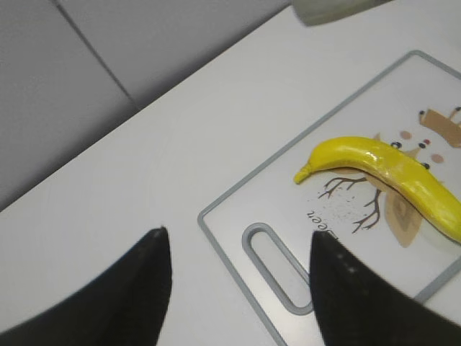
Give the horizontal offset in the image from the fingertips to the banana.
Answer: 14.5 cm right
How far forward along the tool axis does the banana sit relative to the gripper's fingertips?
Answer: 26.1 cm
